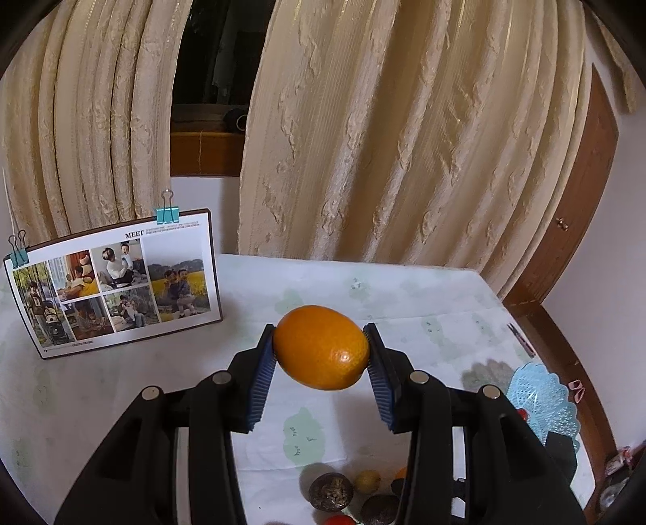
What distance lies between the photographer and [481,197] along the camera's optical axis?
2.140 feet

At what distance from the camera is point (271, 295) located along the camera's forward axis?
359mm

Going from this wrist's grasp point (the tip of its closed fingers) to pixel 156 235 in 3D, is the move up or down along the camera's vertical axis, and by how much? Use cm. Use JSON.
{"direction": "up", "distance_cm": 6.8}

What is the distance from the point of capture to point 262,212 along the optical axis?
23.50 inches

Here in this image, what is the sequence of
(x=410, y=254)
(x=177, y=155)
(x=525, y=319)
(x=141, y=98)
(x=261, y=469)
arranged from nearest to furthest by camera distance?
(x=261, y=469) → (x=141, y=98) → (x=177, y=155) → (x=410, y=254) → (x=525, y=319)

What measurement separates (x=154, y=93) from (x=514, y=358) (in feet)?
2.84

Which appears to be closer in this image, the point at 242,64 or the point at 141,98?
the point at 141,98

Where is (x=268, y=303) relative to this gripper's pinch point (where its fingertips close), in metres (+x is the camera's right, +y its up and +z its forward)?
(-0.072, -0.018, 0.214)

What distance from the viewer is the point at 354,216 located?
659mm

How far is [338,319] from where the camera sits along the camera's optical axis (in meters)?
0.10

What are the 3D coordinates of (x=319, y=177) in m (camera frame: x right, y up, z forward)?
(0.000, 0.192, 0.511)

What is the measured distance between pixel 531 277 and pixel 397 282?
166.0cm

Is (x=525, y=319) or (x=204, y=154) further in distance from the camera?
(x=525, y=319)

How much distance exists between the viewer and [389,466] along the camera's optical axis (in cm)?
19.2

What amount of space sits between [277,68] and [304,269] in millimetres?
394

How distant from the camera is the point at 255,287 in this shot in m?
0.36

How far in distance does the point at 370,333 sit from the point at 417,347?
0.28m

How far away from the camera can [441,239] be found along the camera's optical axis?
0.80 metres

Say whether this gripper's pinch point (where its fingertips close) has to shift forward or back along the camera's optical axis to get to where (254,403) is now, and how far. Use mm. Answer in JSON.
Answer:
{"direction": "back", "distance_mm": 63}

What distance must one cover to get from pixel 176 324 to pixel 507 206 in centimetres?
97.2

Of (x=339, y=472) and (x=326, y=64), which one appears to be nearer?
(x=339, y=472)

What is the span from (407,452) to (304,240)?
50.5cm

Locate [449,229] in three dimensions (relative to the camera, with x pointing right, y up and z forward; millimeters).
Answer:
(448, 128, 766)

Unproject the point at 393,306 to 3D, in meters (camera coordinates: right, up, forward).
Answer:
(0.122, -0.067, 0.396)

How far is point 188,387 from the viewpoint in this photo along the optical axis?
0.721 ft

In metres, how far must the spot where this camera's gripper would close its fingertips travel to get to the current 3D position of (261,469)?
0.17

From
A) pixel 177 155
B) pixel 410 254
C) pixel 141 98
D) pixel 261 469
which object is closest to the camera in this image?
pixel 261 469
